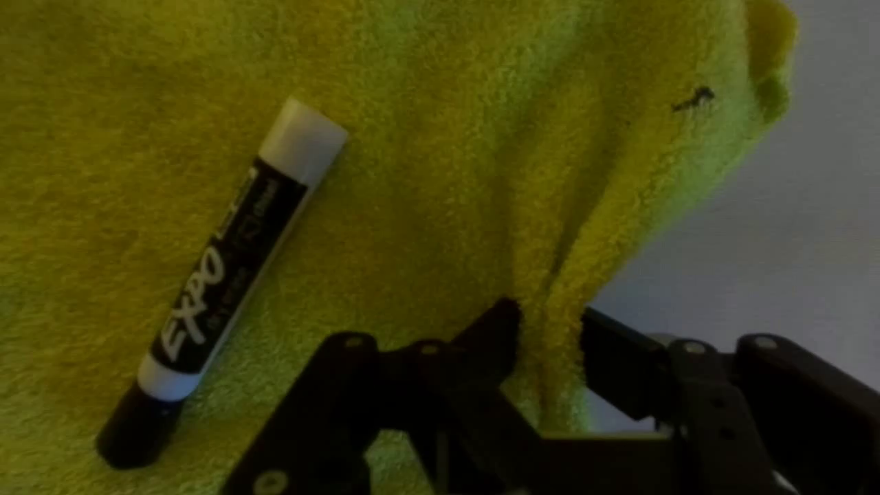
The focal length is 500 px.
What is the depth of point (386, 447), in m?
0.163
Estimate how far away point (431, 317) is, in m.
0.160
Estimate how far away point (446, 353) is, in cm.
11.6
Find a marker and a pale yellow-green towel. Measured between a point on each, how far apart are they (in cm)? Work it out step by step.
Marker: pixel (224, 276), depth ≈ 14.4 cm
Pale yellow-green towel: pixel (412, 172), depth ≈ 15.1 cm
Difference in the image plane ≈ 6.2 cm
Depth difference = 15.1 - 14.4 = 0.7 cm
Distance = √(difference in the image plane² + depth difference²) = √(6.2² + 0.7²) = 6.2 cm
